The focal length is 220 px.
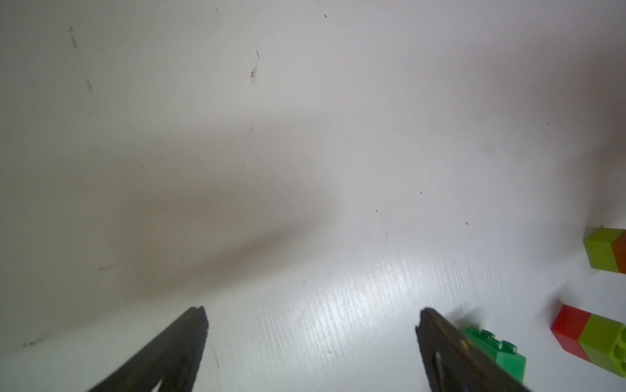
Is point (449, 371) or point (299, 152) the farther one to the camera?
point (299, 152)

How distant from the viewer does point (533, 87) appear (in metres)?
0.220

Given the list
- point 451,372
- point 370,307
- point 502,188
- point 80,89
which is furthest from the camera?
point 502,188

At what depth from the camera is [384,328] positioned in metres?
0.168

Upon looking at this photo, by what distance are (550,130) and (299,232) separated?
0.279 m

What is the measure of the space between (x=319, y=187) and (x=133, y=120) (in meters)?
0.119

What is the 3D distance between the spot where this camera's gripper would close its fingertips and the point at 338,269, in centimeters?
6.7

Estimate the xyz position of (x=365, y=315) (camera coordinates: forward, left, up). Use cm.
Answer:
(16.4, -4.0, -8.5)

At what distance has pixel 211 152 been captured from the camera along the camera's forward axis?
139 mm

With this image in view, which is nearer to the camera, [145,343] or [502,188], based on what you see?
[145,343]

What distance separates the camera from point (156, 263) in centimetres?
12.9

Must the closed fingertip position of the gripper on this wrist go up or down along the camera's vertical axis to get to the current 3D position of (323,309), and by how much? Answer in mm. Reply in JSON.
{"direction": "down", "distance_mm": 26}

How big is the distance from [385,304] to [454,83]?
18.6cm

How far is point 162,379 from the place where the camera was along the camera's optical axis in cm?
7.0

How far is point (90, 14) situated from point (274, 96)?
0.108 meters

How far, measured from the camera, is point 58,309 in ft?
0.382

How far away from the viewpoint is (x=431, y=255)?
0.181 metres

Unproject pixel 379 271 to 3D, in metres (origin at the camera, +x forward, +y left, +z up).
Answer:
(0.168, -0.052, -0.055)

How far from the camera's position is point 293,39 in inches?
6.12

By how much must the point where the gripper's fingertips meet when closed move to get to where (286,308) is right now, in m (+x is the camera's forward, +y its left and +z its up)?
(0.053, 0.017, -0.022)

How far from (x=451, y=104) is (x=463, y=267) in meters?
0.133

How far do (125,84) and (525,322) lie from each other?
0.367m

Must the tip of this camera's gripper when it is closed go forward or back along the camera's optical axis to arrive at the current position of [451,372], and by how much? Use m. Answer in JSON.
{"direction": "back", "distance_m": 0.020}

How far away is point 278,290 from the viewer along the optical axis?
14.8 centimetres

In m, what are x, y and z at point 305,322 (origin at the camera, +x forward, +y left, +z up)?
(0.152, 0.004, -0.083)

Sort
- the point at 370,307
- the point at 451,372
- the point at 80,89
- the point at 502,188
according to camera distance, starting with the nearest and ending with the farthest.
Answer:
the point at 451,372 → the point at 80,89 → the point at 370,307 → the point at 502,188

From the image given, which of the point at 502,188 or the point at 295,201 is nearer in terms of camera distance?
the point at 295,201
